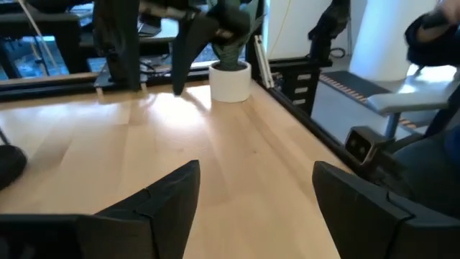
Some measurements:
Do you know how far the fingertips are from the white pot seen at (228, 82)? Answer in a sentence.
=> It measures 42 centimeters.
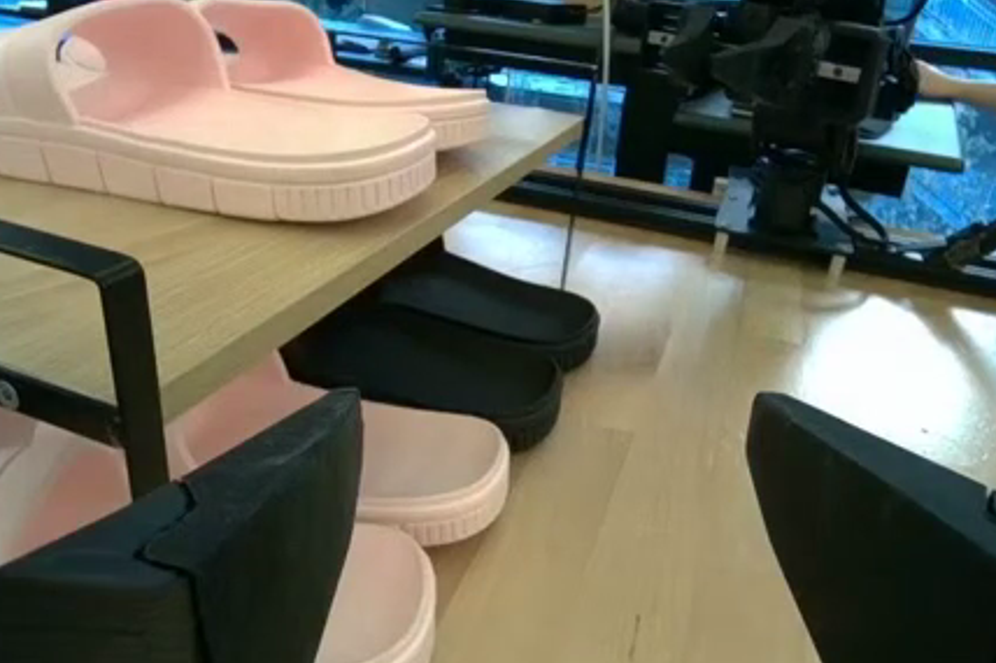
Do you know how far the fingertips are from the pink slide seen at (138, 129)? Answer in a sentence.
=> It measures 24 centimeters.
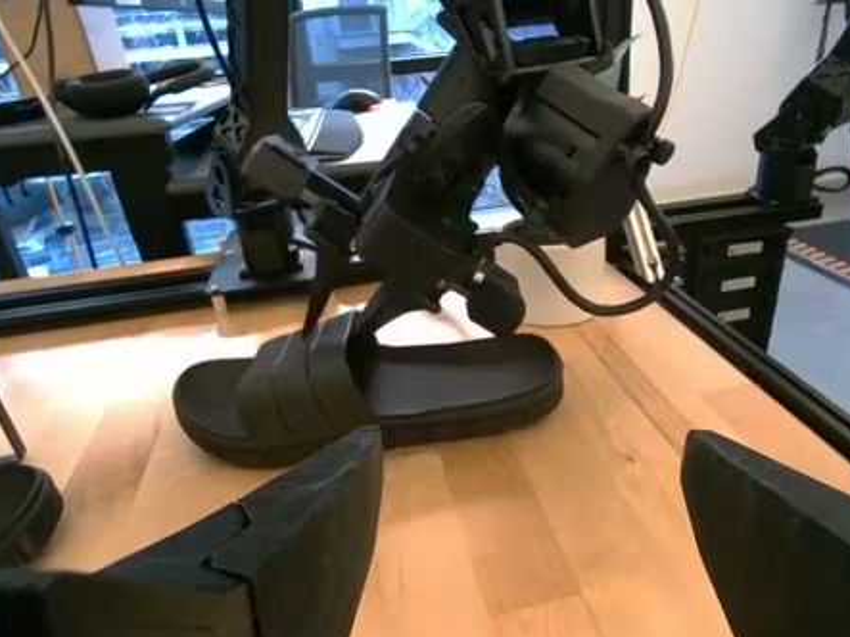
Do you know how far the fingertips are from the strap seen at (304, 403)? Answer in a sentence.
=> It measures 29 centimeters.
